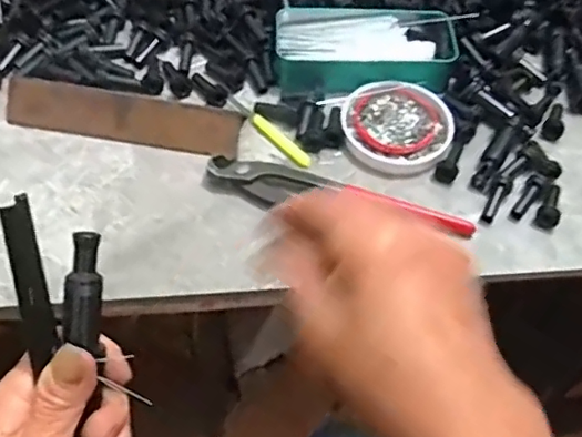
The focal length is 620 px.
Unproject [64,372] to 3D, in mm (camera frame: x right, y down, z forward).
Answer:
(-106, 72, 297)

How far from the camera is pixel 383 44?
1.800 ft

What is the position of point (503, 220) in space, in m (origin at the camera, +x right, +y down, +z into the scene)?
(0.164, 0.001, 0.470)

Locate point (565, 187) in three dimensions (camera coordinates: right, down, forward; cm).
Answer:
(22.2, -2.5, 49.0)

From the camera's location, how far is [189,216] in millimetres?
461

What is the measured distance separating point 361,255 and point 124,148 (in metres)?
0.312

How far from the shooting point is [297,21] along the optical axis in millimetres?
549

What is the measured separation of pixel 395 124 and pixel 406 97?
32 mm

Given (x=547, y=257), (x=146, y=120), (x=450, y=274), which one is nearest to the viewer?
(x=450, y=274)

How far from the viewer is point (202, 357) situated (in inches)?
42.94

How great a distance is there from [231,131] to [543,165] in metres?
0.251

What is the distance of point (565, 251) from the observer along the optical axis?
0.455 meters

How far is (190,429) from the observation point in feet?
3.596

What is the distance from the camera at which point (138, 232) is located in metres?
0.452

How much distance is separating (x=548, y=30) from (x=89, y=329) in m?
0.499

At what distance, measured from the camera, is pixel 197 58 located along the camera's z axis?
1.817ft

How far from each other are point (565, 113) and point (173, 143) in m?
0.343

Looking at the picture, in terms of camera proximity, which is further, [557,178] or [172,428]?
[172,428]

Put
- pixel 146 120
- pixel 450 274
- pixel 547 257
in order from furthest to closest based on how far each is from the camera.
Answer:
pixel 146 120 → pixel 547 257 → pixel 450 274

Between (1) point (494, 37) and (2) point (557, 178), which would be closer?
(2) point (557, 178)

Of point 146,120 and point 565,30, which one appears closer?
point 146,120

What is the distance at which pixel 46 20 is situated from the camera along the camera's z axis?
0.555 m

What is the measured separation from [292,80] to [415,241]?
1.055ft
